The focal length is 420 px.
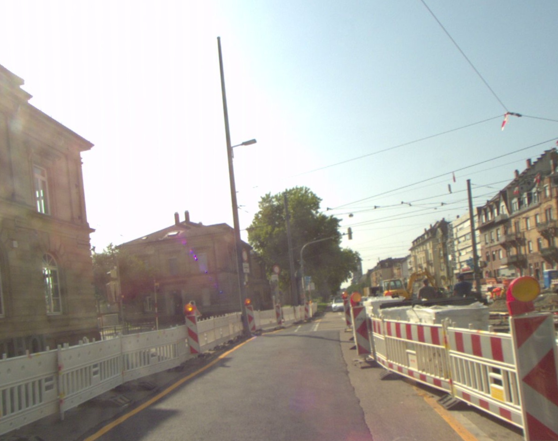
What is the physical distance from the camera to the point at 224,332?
14857mm

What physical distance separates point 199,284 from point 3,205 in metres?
33.8

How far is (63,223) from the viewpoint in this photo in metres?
18.3

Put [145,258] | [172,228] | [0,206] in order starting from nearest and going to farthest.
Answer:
[0,206] → [145,258] → [172,228]

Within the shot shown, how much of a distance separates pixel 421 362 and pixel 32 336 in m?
14.2

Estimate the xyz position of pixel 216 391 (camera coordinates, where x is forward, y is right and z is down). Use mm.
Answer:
(7304, -1158, 3131)

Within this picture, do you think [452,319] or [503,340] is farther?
[452,319]

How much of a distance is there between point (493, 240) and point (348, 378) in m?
83.3

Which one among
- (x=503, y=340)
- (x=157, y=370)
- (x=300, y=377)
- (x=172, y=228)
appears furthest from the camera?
(x=172, y=228)

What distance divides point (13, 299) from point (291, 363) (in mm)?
11002

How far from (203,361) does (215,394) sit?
4.52 m

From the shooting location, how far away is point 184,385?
7673 millimetres

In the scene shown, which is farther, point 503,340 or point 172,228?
point 172,228

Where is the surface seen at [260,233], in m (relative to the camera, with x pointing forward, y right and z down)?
(60.43, -3.00, 1.95)

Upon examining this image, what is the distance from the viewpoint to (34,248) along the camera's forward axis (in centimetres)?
1633

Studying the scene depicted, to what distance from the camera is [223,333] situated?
14.8 m

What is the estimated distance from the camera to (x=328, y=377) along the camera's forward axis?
759 centimetres

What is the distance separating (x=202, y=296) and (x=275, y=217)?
17.2 meters

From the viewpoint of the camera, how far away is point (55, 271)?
1785cm

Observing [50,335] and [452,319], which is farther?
[50,335]

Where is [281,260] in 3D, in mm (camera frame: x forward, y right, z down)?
(57764, 25, 5446)

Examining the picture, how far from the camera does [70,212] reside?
64.2 ft

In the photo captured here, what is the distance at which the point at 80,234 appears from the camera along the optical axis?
19.8m
